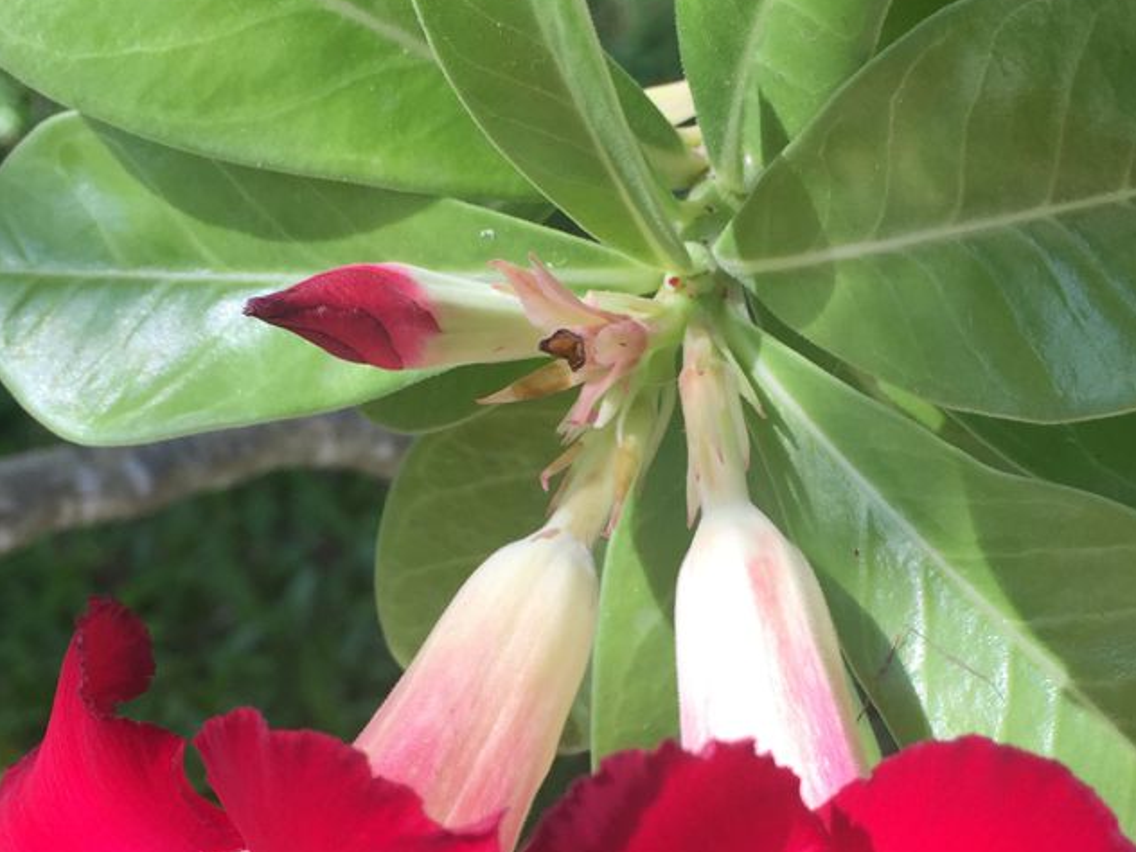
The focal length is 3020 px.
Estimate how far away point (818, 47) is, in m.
0.292
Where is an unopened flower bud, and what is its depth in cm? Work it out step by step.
Pixel: (401, 317)
Edge pixels: (248, 302), (534, 333)
Apparent size = sqrt((534 - 248)**2 + (333 - 302)**2) = 288 px
Physical size ~ 2.6 cm
Distance from the camera = focal length * physical size / apparent size = 3020 * 2.6 / 288 = 27.3 cm
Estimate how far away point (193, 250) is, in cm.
33.1
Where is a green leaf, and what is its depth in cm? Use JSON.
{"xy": [187, 272], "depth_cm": 33.1}
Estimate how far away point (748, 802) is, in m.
0.238
